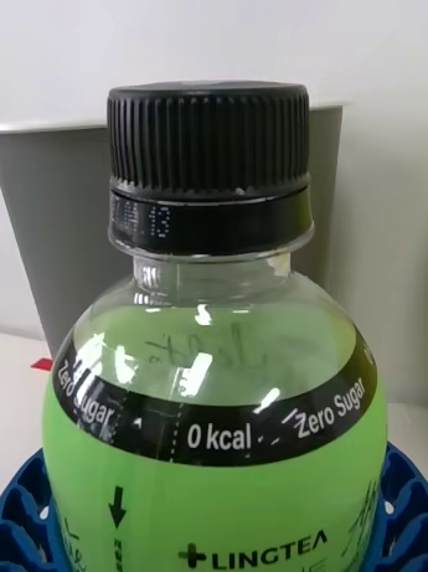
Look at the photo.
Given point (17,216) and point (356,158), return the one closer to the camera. point (17,216)
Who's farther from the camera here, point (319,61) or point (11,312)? point (11,312)
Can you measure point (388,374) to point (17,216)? about 30.5 centimetres
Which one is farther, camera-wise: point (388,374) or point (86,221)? point (388,374)
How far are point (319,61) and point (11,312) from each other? about 42.4 centimetres
